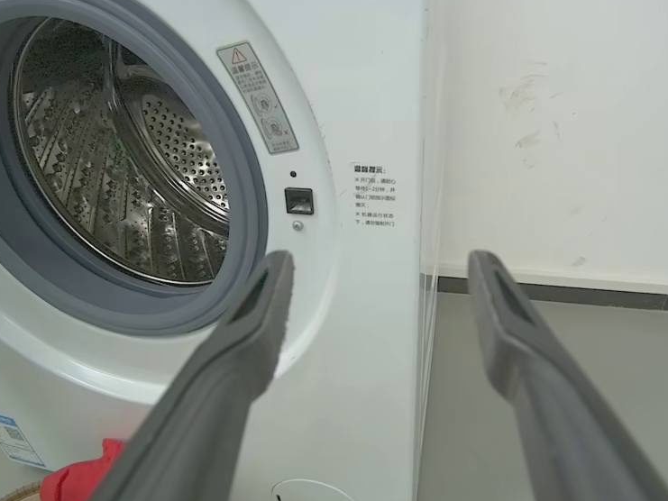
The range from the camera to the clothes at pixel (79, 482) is 51.3 cm.
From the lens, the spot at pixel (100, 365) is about 53.8 cm away.
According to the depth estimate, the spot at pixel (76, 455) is 63.0 cm from the camera.
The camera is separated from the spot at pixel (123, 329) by 49.5 cm.
